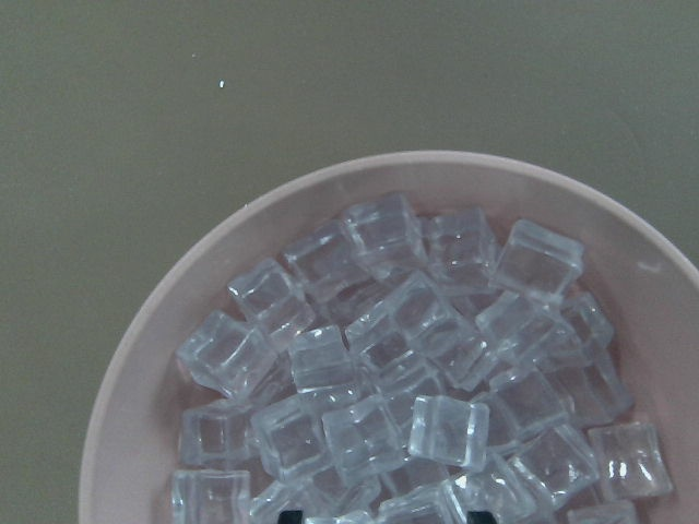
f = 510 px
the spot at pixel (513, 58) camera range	25 centimetres
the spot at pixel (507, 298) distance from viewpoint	18 centimetres
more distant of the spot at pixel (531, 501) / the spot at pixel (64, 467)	The spot at pixel (64, 467)
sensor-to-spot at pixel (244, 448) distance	18 centimetres
